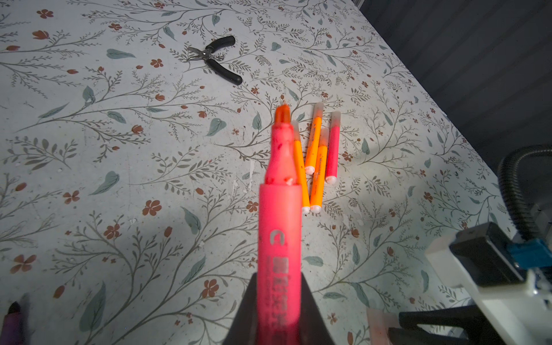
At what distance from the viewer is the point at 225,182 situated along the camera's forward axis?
0.772ft

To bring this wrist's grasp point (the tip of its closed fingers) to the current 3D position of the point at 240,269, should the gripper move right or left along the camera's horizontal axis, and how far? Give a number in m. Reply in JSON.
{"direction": "left", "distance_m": 0.036}

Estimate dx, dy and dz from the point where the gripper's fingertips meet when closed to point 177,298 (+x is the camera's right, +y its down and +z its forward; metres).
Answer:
(-0.089, 0.056, 0.082)

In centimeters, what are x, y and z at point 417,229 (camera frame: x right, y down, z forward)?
(21.9, 8.3, 30.1)

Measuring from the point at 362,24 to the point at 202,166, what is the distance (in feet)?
2.004

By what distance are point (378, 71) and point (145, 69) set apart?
487 millimetres

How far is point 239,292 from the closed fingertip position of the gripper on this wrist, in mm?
121

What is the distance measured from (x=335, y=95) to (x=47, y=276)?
430 millimetres

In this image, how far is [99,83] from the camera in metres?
0.238

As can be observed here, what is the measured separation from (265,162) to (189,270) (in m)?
0.145

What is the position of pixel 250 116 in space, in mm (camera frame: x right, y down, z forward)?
(-39, -78, 291)

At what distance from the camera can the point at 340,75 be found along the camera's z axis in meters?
0.413

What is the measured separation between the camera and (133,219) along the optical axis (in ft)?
0.625

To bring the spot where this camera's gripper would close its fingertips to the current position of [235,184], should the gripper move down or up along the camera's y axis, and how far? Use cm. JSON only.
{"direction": "up", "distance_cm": 3.7}

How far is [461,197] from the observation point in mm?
367

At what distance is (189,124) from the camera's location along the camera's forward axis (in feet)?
0.831

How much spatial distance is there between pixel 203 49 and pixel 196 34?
0.115ft

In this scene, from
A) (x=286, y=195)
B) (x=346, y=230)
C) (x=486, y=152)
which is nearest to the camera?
(x=286, y=195)

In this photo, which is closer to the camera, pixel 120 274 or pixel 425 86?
pixel 120 274

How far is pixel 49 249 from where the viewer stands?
0.163 metres

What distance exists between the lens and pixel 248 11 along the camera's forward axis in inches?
15.96

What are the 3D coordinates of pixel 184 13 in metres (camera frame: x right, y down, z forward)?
(-0.162, -0.260, 0.340)

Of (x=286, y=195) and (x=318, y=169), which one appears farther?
(x=318, y=169)

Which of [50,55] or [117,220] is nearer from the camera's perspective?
[117,220]

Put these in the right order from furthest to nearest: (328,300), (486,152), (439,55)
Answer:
(439,55), (486,152), (328,300)

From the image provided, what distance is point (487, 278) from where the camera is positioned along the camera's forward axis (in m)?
0.132

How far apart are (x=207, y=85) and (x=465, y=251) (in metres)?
0.331
